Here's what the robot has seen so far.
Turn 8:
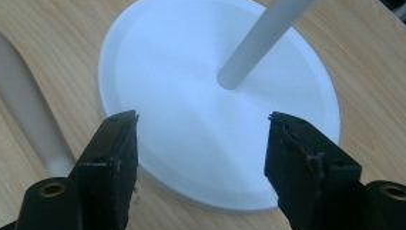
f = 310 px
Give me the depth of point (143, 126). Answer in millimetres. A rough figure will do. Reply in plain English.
I'd estimate 218 millimeters.
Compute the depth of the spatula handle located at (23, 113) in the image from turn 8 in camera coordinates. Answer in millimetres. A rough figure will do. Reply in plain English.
It's 191 millimeters away.
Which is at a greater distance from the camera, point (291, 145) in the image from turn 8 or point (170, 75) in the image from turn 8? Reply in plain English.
Farther: point (170, 75) in the image from turn 8
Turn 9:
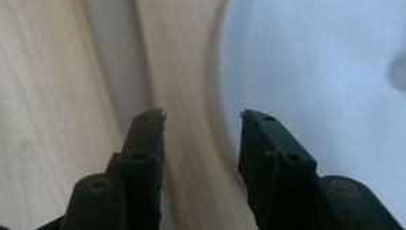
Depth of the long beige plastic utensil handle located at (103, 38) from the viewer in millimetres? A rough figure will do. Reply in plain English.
Maybe 150 millimeters.
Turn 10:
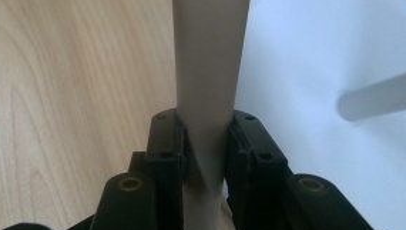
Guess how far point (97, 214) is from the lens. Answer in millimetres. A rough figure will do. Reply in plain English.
59 millimeters.
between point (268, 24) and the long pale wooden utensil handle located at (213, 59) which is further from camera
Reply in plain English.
Point (268, 24), it's more distant.
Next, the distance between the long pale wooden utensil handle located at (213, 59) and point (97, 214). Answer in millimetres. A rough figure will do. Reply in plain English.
roughly 44 millimeters
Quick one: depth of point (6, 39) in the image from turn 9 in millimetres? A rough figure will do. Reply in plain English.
The camera is 138 millimeters from point (6, 39) in the image from turn 9.
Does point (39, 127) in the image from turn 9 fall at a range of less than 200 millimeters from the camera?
yes
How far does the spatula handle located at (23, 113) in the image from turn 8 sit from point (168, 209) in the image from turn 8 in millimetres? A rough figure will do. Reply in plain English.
Approximately 115 millimeters.
